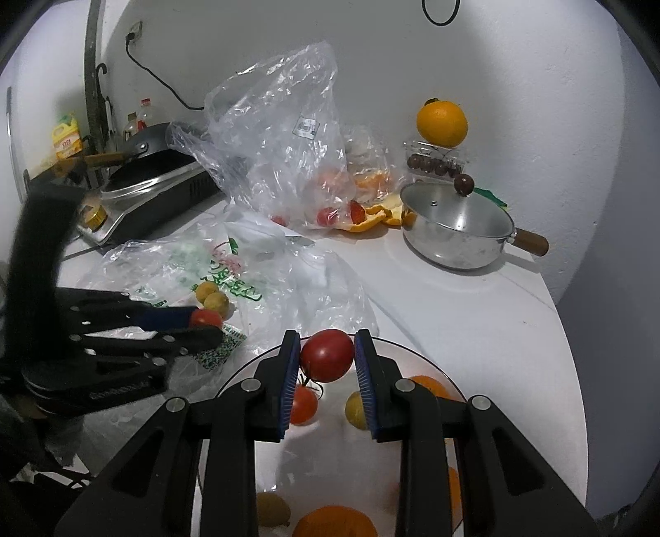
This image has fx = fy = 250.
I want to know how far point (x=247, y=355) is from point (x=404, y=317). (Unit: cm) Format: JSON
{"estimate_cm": 15.1}
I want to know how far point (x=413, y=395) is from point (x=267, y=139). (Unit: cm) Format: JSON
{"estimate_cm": 33.9}
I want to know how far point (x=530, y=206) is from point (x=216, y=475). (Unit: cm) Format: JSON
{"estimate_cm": 70.5}
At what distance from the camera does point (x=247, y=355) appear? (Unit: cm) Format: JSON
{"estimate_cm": 20.0}
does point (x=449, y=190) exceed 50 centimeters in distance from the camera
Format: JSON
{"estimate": false}
